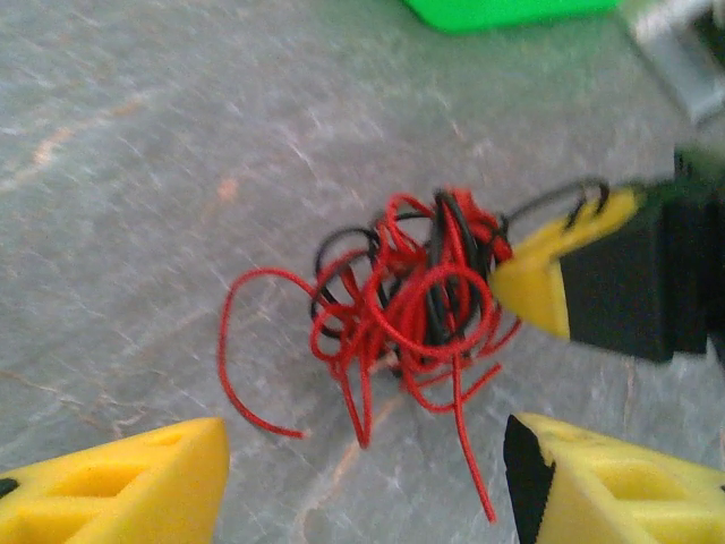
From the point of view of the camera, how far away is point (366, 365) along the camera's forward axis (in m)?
0.181

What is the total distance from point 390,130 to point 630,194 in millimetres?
210

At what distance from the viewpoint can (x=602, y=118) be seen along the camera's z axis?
42.1cm

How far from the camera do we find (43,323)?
22.1cm

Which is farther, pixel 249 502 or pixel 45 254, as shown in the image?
pixel 45 254

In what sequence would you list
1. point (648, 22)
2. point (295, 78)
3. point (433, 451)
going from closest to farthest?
point (648, 22) → point (433, 451) → point (295, 78)

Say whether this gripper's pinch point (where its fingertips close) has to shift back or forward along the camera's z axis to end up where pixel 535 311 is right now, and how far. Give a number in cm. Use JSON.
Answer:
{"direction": "forward", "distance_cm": 8.5}

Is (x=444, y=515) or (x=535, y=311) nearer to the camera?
(x=535, y=311)

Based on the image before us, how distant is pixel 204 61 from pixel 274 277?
0.669 feet

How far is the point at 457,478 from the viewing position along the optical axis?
222 mm

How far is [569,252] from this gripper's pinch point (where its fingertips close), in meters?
0.110

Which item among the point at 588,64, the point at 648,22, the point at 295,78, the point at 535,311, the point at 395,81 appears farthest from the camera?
the point at 588,64

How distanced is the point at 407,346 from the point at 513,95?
0.340 metres

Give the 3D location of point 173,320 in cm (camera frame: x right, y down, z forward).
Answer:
(-9.7, 2.5, 23.5)

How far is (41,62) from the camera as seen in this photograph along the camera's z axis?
0.313 m

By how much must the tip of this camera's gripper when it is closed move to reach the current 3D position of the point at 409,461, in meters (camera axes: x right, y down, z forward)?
(0.025, 0.059, 0.128)

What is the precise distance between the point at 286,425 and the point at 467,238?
0.128m

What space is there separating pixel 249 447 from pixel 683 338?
18.6 cm

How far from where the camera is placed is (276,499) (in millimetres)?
201

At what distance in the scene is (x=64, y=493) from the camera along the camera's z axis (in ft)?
0.222

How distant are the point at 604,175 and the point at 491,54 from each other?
0.167m

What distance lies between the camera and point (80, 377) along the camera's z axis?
0.211 meters

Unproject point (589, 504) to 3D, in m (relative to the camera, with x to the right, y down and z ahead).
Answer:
(0.031, 0.031, 0.059)

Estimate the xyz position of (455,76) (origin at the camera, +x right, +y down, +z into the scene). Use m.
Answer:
(0.091, -0.180, 0.407)

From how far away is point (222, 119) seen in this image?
32.0 cm

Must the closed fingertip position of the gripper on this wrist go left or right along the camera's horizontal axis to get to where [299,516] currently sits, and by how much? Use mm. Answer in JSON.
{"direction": "left", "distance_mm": 27}

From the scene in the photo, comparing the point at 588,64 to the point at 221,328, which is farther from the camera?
the point at 588,64
